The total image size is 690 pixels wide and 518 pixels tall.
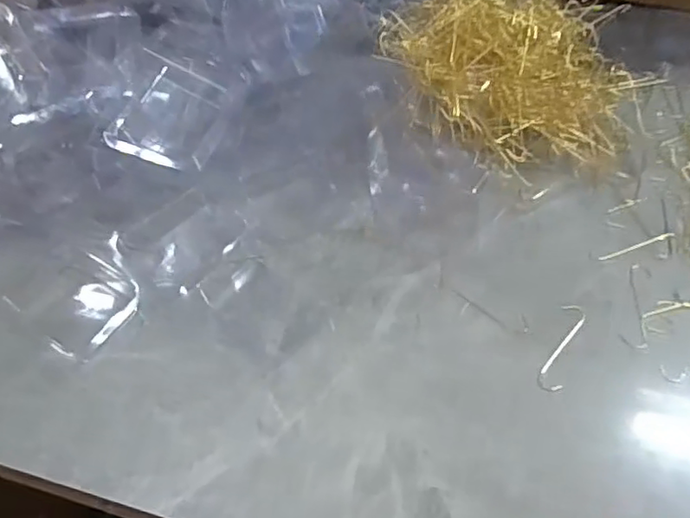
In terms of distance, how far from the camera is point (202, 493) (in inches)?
12.91

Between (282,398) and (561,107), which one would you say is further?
(561,107)

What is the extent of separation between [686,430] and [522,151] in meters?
0.21

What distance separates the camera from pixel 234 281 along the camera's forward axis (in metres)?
0.41

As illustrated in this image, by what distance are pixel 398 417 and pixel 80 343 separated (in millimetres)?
209

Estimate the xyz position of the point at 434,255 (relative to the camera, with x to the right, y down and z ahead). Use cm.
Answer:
(6.1, -0.3, 42.4)

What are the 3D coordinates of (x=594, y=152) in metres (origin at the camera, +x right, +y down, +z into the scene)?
(0.186, -0.079, 0.468)

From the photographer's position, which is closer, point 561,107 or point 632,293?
point 632,293

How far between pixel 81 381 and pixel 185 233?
0.13m

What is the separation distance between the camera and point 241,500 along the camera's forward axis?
0.33 meters

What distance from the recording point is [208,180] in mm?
462

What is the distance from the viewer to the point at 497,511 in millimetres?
327

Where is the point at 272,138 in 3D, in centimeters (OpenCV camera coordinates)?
(-5.9, -9.8, 48.8)

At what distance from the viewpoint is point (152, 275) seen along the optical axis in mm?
417

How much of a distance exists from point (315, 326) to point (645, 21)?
424mm

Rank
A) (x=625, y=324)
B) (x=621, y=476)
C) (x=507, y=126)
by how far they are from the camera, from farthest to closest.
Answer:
(x=507, y=126), (x=625, y=324), (x=621, y=476)

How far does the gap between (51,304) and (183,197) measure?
0.12 meters

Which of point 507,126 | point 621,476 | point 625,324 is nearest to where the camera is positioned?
point 621,476

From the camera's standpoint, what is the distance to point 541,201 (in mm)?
455

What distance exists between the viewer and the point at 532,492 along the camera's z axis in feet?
1.09

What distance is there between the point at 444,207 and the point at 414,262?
5.0cm

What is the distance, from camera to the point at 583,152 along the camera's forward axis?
46.6 cm
